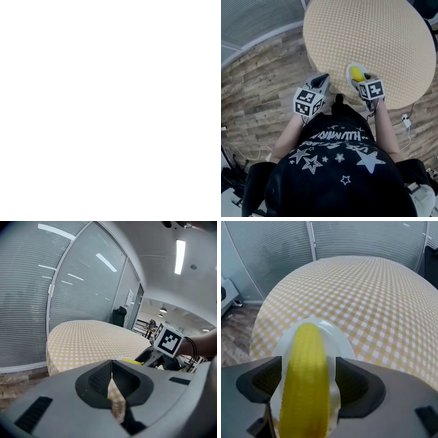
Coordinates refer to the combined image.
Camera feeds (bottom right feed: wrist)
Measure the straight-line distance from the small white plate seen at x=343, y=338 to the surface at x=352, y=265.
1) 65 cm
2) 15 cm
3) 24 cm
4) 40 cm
4)
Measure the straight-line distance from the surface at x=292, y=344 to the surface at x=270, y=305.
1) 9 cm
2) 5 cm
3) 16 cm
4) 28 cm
3)
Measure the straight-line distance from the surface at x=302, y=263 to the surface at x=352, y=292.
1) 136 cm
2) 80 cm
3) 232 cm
2)
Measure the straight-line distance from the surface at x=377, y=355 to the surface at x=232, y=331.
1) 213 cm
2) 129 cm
1)
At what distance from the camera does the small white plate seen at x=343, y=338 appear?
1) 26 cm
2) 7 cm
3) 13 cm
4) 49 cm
3)
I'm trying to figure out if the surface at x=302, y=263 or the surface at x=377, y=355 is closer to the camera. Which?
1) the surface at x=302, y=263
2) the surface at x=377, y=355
2)
